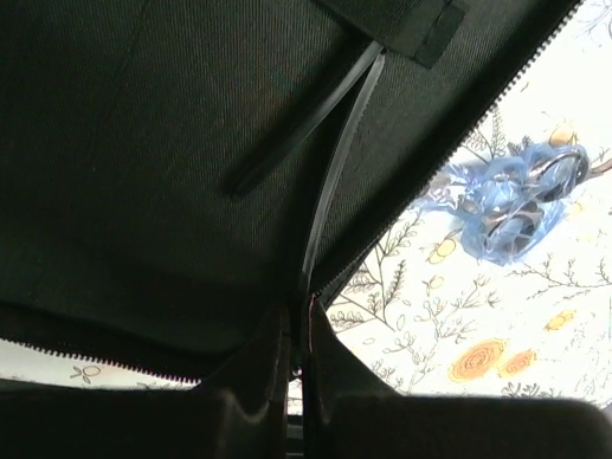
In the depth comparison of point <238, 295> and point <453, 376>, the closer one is point <238, 295>.
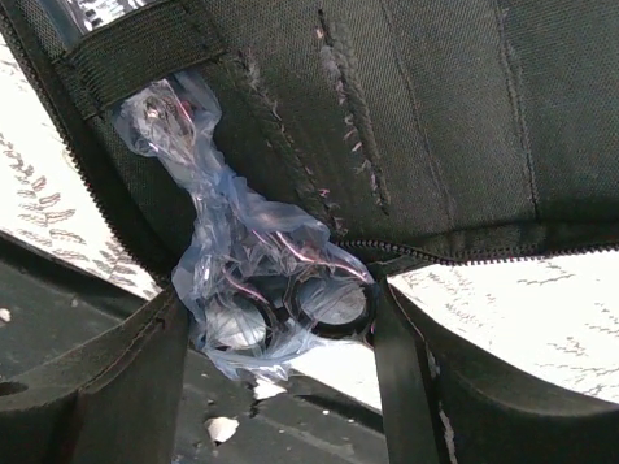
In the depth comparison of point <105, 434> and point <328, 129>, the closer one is point <105, 434>.
